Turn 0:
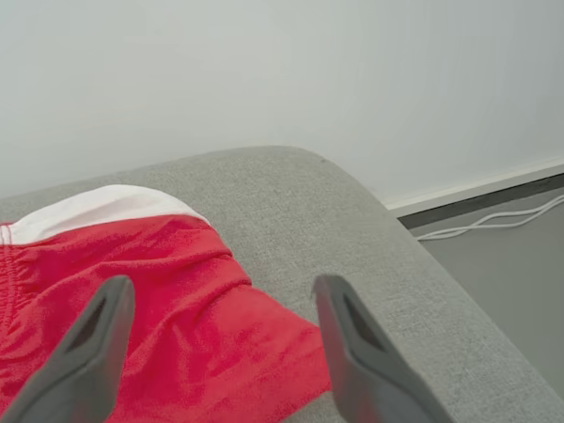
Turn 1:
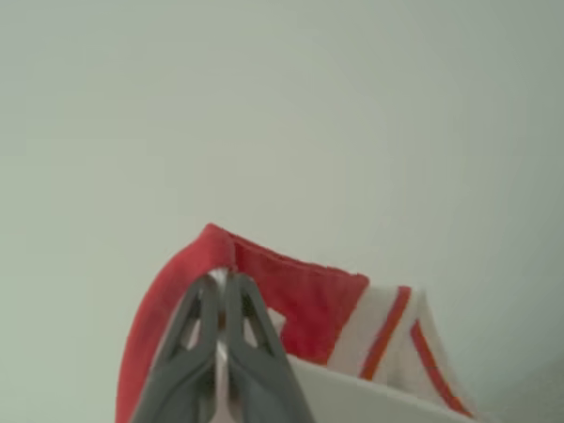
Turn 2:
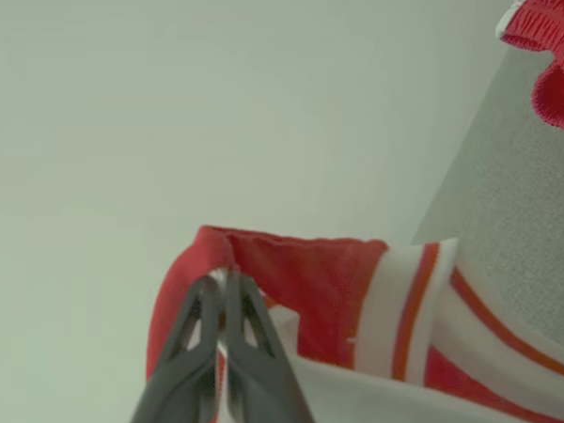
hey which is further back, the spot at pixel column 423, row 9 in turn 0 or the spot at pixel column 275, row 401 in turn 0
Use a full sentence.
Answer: Out of the spot at pixel column 423, row 9 in turn 0 and the spot at pixel column 275, row 401 in turn 0, the one further from the camera is the spot at pixel column 423, row 9 in turn 0.
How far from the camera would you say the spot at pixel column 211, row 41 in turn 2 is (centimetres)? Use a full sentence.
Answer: The distance from the camera to the spot at pixel column 211, row 41 in turn 2 is 57.3 cm.
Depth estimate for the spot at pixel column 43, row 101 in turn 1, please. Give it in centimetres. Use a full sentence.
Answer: Relative to the camera, the spot at pixel column 43, row 101 in turn 1 sits at a depth of 45.5 cm.
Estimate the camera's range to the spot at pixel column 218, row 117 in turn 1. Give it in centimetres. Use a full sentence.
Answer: The spot at pixel column 218, row 117 in turn 1 appears at a camera distance of 45.4 cm.
